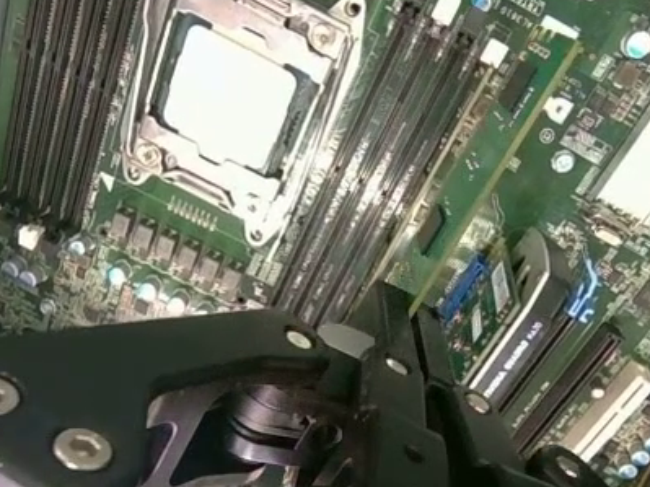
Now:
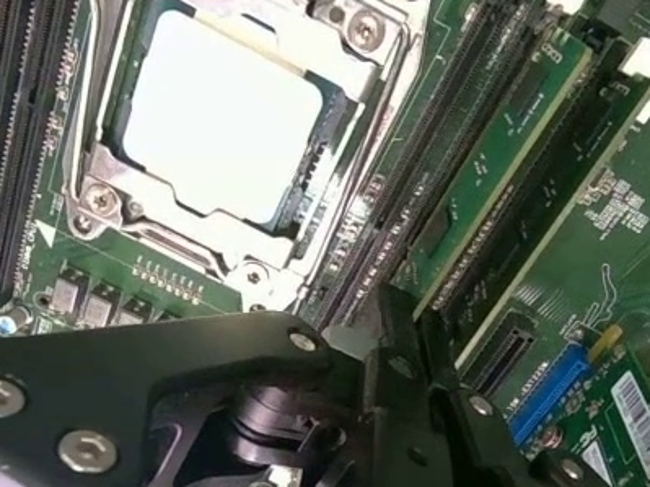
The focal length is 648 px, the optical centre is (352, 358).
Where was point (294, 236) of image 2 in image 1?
[280, 178]
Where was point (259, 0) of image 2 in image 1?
[254, 18]
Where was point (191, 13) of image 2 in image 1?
[209, 27]
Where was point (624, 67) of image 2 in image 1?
[484, 59]
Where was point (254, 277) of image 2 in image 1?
[253, 208]
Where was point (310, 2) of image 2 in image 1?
[286, 19]
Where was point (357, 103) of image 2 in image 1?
[319, 85]
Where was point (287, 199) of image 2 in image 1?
[274, 151]
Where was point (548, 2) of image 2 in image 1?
[432, 18]
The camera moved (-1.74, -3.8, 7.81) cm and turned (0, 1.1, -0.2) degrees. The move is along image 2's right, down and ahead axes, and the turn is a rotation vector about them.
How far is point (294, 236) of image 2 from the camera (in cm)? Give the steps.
Match in image 1: (280, 178)
Lens distortion: small
With the camera's turn undone = (280, 178) rotated by (0, -1.1, 0.2) degrees = (268, 177)
Parallax in y = 177 - 236 = -59 px
Pixels from centre = 177 - 358 = -181 px
Depth = (focal length * move down - pixels from centre * move ahead) / parallax = (648 * (-3.8) - (-181) * 7.81) / (-59) = (-2462.4 - (-1413.61)) / (-59) = -1048.79 / (-59) = 17.8 cm
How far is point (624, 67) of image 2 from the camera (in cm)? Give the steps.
Match in image 1: (484, 59)
Lens distortion: small
With the camera's turn undone = (484, 59) rotated by (0, -1.1, 0.2) degrees = (472, 61)
Parallax in x = 472 - 624 = -152 px
Pixels from centre = 472 - 352 = 120 px
Depth = (focal length * move right - pixels from centre * move ahead) / parallax = (648 * (-1.74) - 120 * 7.81) / (-152) = (-1127.52 - 937.2) / (-152) = -2064.72 / (-152) = 13.6 cm
